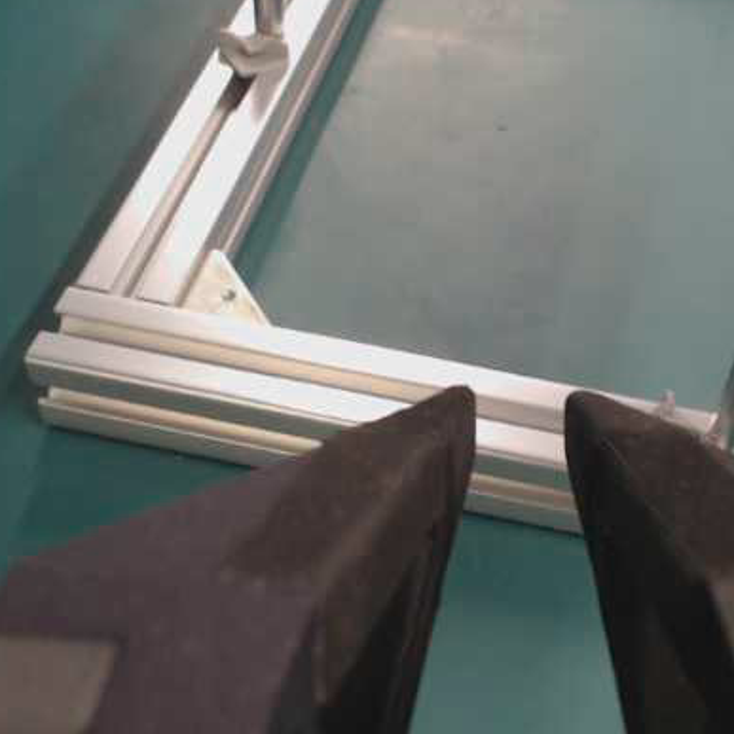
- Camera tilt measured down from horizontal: 50 deg
